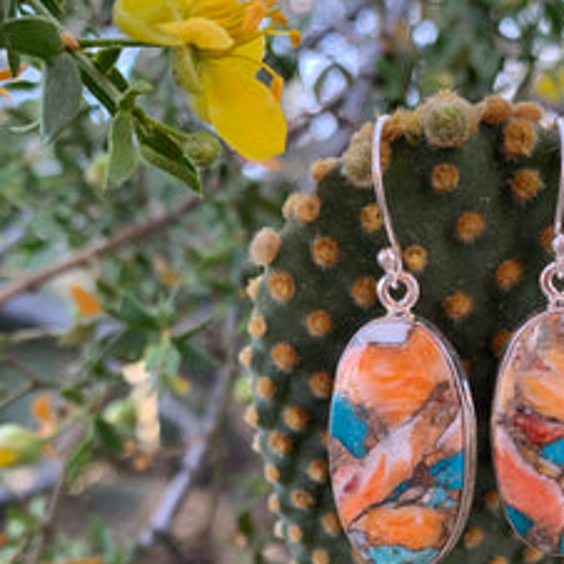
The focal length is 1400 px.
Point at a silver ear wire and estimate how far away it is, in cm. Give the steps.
Position in the image: (390, 255)
Opposite edges: (375, 123), (400, 313)
Size in the image = √((400 − 375)² + (313 − 123)²) = 192 px
Real size ≈ 2.0 cm
Distance from the camera = focal length × real size ÷ size in the image = 1400 × 2.0 ÷ 192 = 14.6 cm
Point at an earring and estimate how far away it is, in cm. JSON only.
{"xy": [403, 423], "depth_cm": 14.3}
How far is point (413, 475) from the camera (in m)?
0.14
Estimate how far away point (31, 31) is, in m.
0.12
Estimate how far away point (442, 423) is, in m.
0.14
